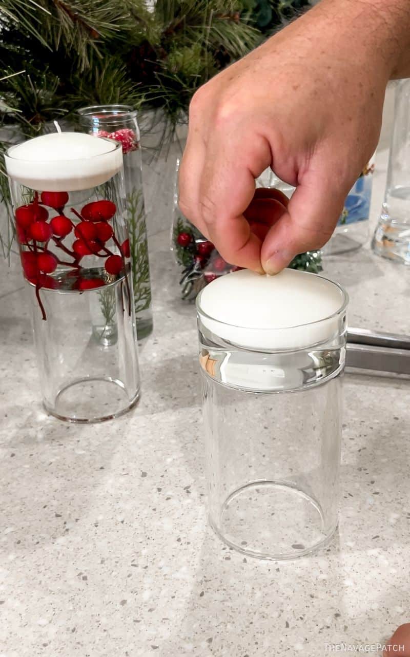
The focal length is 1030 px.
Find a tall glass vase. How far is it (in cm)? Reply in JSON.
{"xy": [76, 272], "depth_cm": 69.4}
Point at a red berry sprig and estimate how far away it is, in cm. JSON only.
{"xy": [57, 232], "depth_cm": 67.1}
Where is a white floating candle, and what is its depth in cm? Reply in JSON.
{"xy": [271, 309], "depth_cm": 54.2}
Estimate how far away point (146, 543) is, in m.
0.60
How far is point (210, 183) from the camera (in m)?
0.52
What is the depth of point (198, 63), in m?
0.88
